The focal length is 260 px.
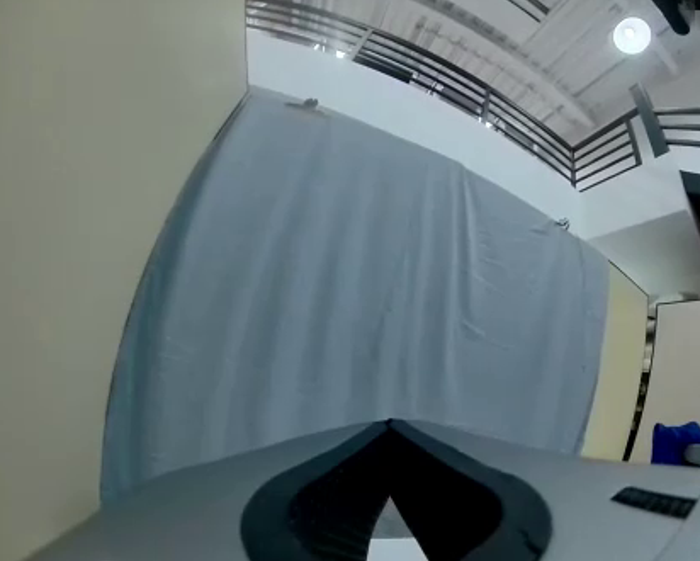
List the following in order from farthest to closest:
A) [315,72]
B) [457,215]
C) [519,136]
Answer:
[519,136], [315,72], [457,215]

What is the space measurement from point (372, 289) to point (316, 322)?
7.50 inches

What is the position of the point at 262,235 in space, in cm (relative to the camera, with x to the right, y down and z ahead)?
(-26.3, -13.4, 76.0)

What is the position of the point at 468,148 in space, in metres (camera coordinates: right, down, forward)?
(0.846, -0.990, 1.649)

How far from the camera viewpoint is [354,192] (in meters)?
0.814

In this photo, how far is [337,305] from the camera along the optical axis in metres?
0.749

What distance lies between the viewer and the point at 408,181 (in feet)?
2.774

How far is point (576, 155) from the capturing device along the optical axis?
2.043 m

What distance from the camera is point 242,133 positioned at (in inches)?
31.86

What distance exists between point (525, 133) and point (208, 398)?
308.2 centimetres

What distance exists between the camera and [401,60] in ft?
6.138

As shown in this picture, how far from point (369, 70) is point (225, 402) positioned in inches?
86.30

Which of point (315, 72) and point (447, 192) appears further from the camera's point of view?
point (315, 72)

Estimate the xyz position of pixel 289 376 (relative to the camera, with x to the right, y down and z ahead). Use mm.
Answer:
(-175, 270, 705)

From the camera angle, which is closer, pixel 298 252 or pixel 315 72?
pixel 298 252

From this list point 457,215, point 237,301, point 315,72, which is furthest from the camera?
point 315,72

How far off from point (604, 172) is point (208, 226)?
3.222 m

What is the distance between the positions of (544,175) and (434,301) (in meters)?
2.029

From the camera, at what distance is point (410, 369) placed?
0.742 m

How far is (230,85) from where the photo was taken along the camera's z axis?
0.705m

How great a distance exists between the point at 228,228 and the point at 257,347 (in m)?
0.361

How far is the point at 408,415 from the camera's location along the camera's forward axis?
71.9cm

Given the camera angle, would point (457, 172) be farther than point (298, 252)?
Yes
